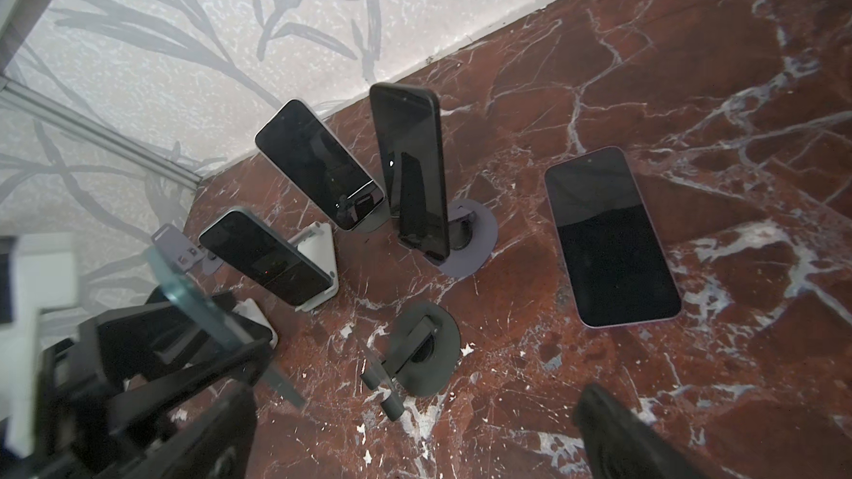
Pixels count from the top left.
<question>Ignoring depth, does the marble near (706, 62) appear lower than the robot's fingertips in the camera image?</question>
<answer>No.</answer>
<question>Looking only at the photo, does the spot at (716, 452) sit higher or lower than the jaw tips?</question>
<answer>In the photo, the spot at (716, 452) appears lower than the jaw tips.</answer>
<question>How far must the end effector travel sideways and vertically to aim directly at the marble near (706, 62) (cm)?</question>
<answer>Adjust 26.7 cm to the right and 7.2 cm up.</answer>
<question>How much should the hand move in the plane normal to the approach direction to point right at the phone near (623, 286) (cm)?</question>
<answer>The in-plane displacement from the gripper axis to the phone near (623, 286) amounts to 16.6 cm to the right and 7.5 cm down.</answer>
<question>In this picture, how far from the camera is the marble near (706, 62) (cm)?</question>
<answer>29.6 cm or so.</answer>
